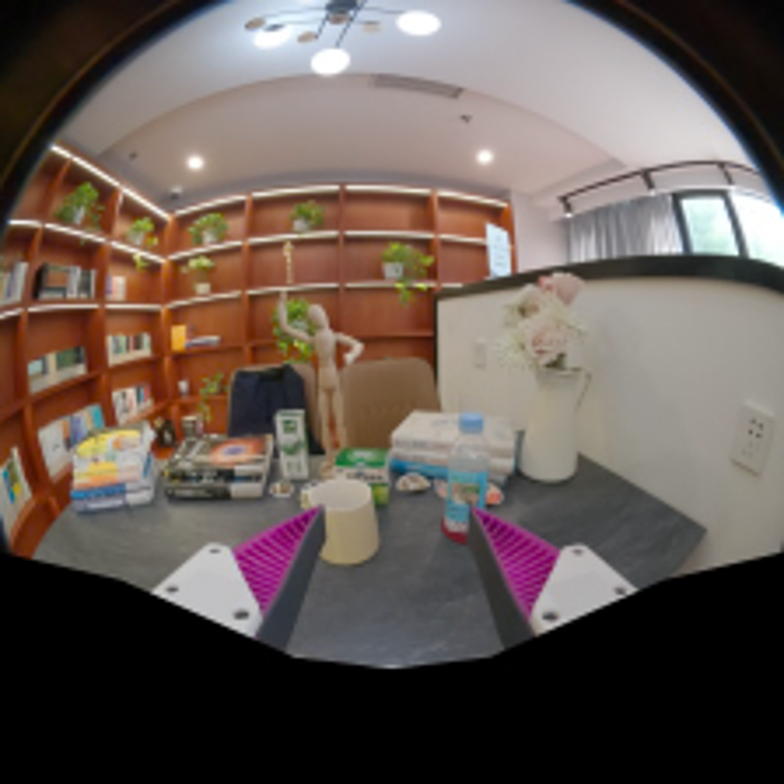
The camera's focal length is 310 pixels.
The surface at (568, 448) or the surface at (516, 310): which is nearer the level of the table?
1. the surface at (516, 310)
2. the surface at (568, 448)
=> 2
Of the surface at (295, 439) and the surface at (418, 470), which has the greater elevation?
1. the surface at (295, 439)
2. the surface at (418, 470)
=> 1
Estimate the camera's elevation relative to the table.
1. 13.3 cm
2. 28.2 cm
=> 2
